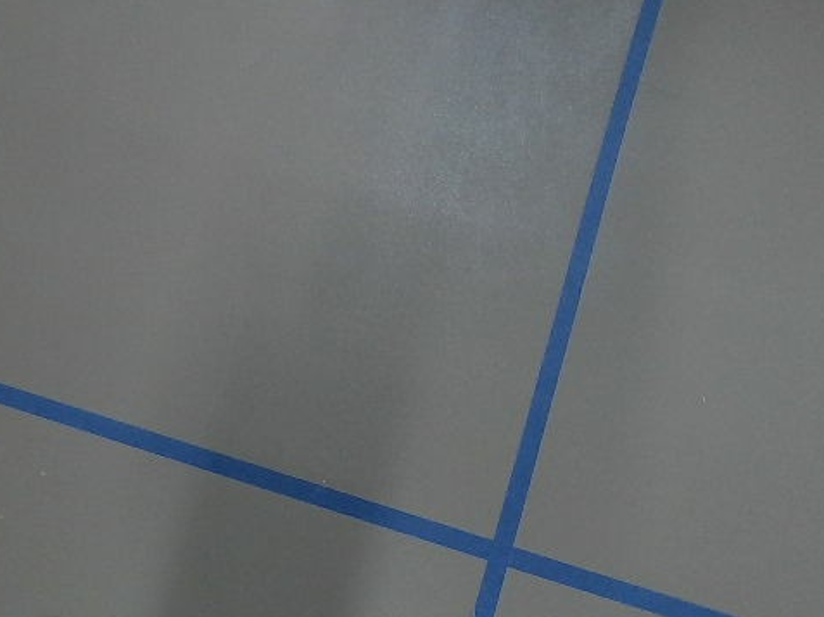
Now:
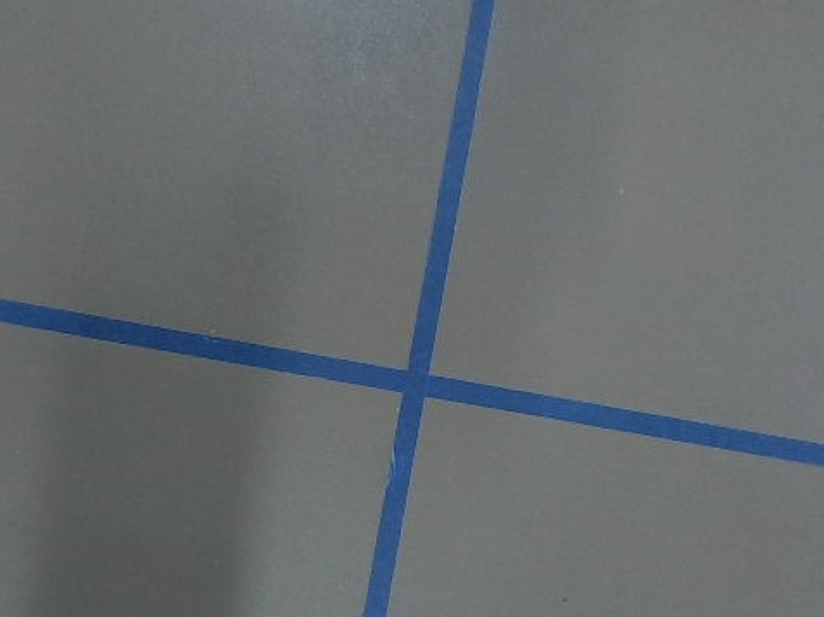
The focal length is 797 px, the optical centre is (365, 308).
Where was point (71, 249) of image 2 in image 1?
[212, 394]
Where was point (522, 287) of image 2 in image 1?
[606, 476]
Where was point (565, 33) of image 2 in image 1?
[662, 253]
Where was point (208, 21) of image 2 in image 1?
[352, 213]
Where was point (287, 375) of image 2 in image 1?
[385, 531]
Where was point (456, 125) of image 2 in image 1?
[558, 323]
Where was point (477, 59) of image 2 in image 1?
[581, 268]
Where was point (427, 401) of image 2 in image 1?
[509, 571]
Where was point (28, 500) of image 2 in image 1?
[143, 614]
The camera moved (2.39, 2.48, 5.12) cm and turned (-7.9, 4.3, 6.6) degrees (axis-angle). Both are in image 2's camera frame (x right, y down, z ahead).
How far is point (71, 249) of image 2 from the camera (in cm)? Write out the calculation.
Match in image 1: (212, 394)
Lens distortion: small
Without the rotation = (212, 394) rotated by (7.9, -4.3, -6.6) degrees = (155, 305)
Disparity in x = 155 - 71 = 84 px
Pixels from centre = 155 - 365 = -210 px
Depth = (focal length * move right - pixels from centre * move ahead) / disparity = (797 * 2.39 - (-210) * 5.12) / 84 = (1904.83 - (-1075.2)) / 84 = 2980.03 / 84 = 35.5 cm
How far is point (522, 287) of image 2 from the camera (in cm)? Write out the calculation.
Match in image 1: (606, 476)
Lens distortion: small
Without the rotation = (606, 476) rotated by (7.9, -4.3, -6.6) degrees = (549, 338)
Disparity in y = 338 - 287 = 51 px
Pixels from centre = 338 - 308 = 30 px
Depth = (focal length * move down - pixels from centre * move ahead) / disparity = (797 * 2.48 - 30 * 5.12) / 51 = (1976.56 - 153.6) / 51 = 1822.96 / 51 = 35.7 cm
